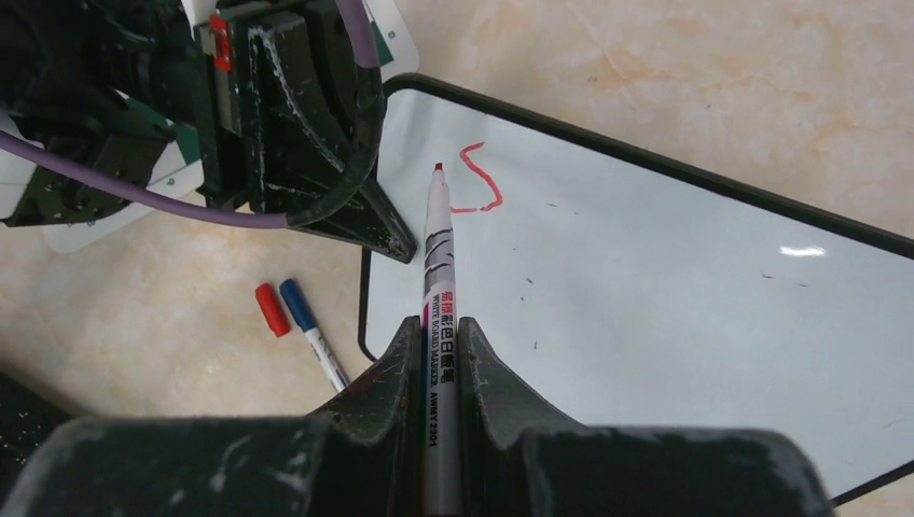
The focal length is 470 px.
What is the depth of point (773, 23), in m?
0.341
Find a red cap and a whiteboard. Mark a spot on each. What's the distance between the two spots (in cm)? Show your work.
Red cap: pixel (267, 302), depth ≈ 35.2 cm
Whiteboard: pixel (677, 309), depth ≈ 21.7 cm
Offset in the image plane ≈ 24.6 cm
Depth offset = 35.2 − 21.7 = 13.5 cm
Straight-line distance = √(offset in the image plane² + depth offset²) = √(24.6² + 13.5²) = 28.1 cm
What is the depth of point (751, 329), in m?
0.210
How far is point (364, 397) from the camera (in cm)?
8.2
